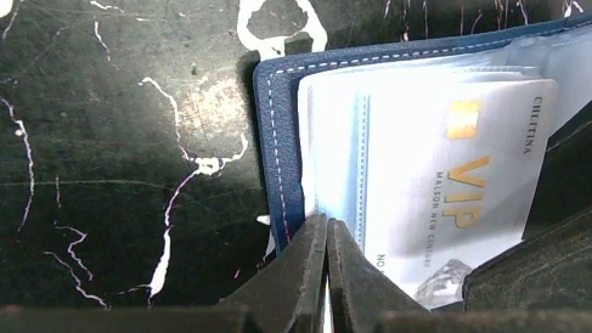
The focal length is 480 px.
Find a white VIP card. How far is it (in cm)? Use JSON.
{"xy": [455, 152], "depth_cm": 14.2}
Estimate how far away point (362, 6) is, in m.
0.140
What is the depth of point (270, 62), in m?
0.127
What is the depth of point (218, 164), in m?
0.130
